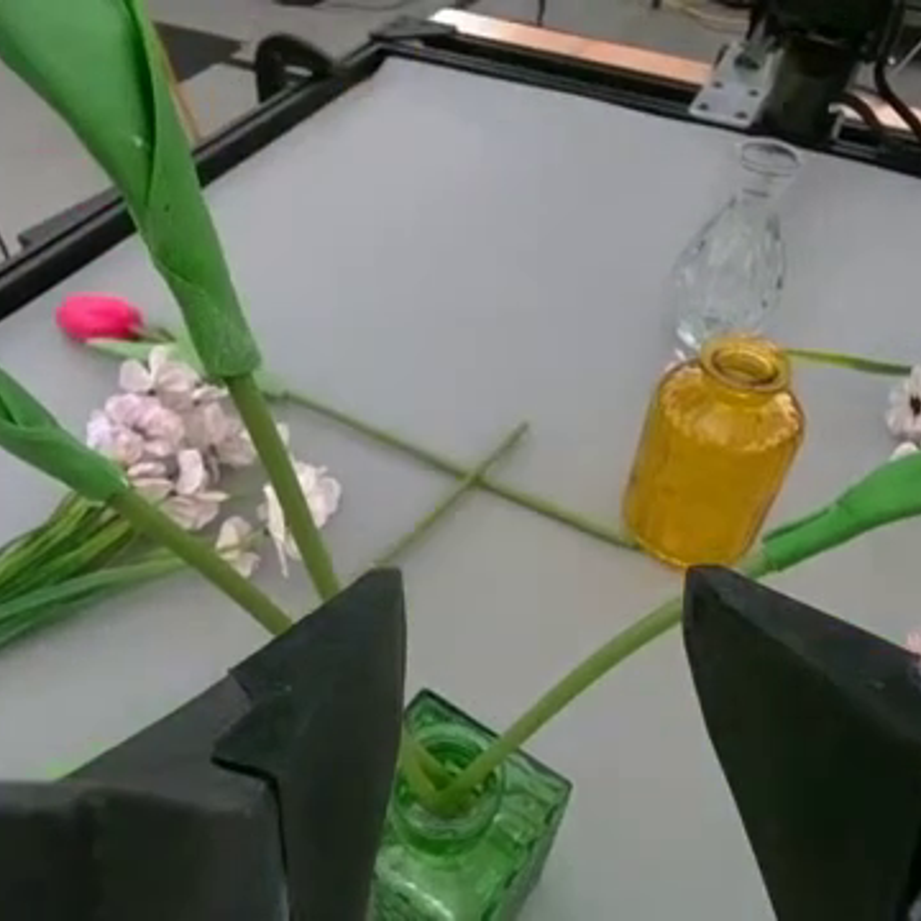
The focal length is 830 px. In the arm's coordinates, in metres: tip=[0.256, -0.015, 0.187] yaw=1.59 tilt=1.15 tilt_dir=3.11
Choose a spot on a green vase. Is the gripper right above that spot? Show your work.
Green vase: pixel (461, 817)
Spot straight below the gripper: below the image
Offset right in the image: about 0.002 m
Offset up in the image: about 0.023 m
Image right, in the arm's axes = (cos(yaw), sin(yaw)) = (cos(1.59), sin(1.59)) = (-0.019, 1.000)
Image up, in the arm's axes = (-sin(yaw), cos(yaw)) = (-1.000, -0.019)
Move = offset right * image right + offset up * image up = 0.002 * (-0.019, 1.000) + 0.023 * (-1.000, -0.019) = (-0.023, 0.002) m
New position = tip + move = (0.256, -0.015) + (-0.023, 0.002) = (0.233, -0.013) m
Distance to move = sqrt((-0.023)^2 + 0.002^2) = 0.023 m
Lined up (within 0.02 m)? 0.023 >= 0.02, so no
